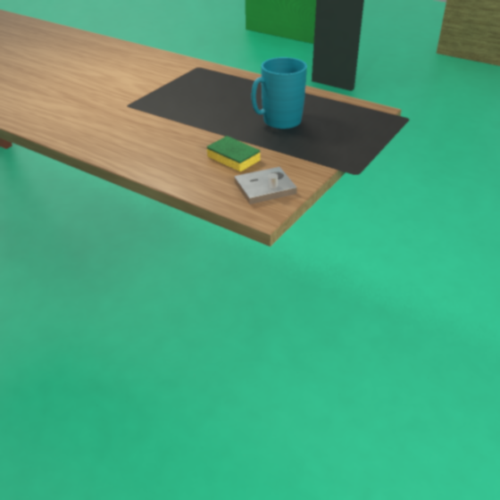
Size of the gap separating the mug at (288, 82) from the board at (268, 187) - 0.189 meters
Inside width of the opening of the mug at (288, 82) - 0.091 meters
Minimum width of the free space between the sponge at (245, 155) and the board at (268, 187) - 0.032 meters
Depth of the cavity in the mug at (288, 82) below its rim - 0.125 meters
